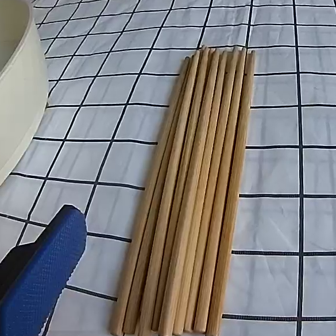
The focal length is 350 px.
Does the camera see pixel (153, 196) from a shorter distance than pixel (254, 58)?
Yes
Measure the straight-line distance from the chopsticks located at (195, 182) to pixel (146, 209).
36 mm
Tell me if the chopsticks located at (195, 182) is nearer to the camera than 400 mm.
Yes
For the log: distance between pixel (267, 204) and pixel (153, 196)?
72 mm
